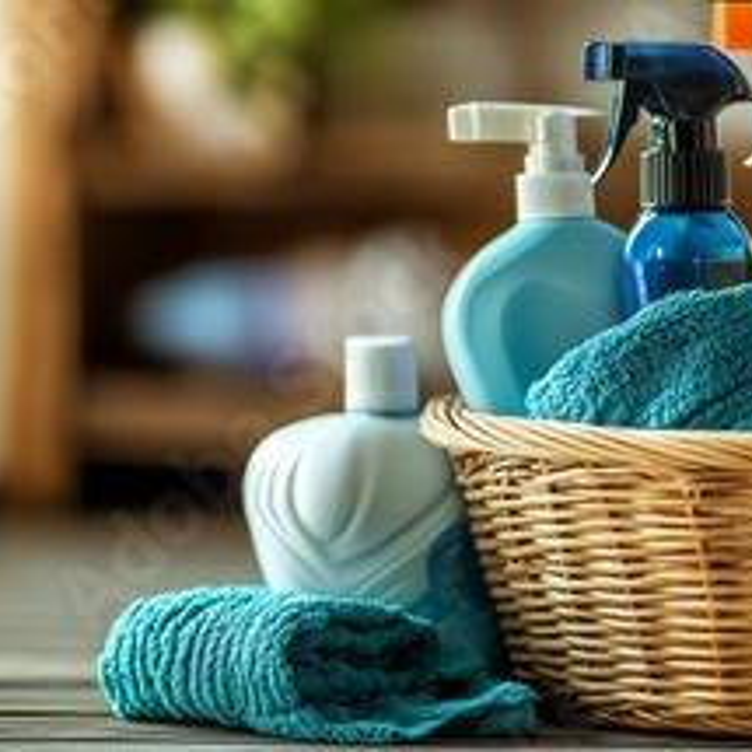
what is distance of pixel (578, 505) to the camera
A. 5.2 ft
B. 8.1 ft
A.
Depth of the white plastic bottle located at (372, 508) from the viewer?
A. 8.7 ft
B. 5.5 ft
B.
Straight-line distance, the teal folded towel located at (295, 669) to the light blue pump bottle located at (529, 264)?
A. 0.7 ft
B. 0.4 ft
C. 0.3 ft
A.
